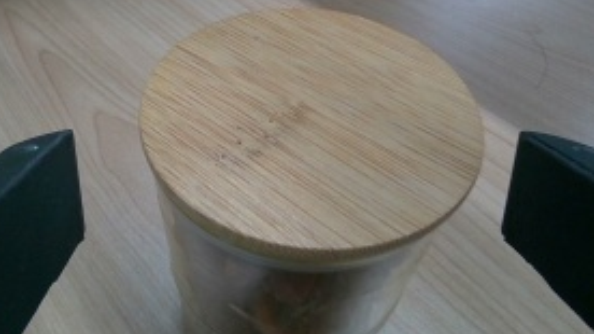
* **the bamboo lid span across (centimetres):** 7.1
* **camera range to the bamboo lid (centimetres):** 10.5
